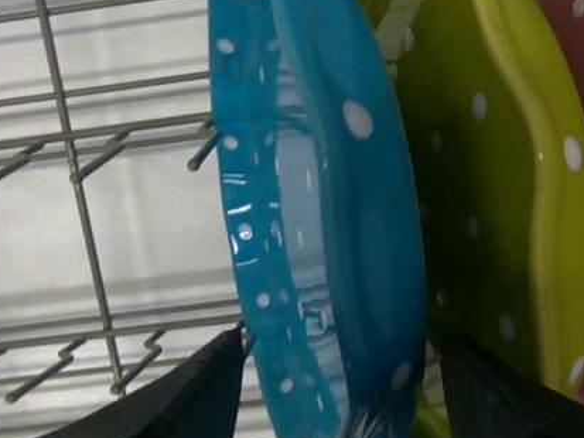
depth to the spot at pixel (487, 136) = 14.1 cm
deeper of the spot at pixel (252, 92) and the spot at pixel (21, 360) = the spot at pixel (21, 360)
lens-to-spot at pixel (108, 399) distance = 33.3 cm
real distance the spot at pixel (487, 136) to the spot at pixel (20, 433) = 32.9 cm
the spot at pixel (355, 77) depth (from camera) = 11.6 cm
lens-to-spot at pixel (20, 433) distance = 34.1 cm
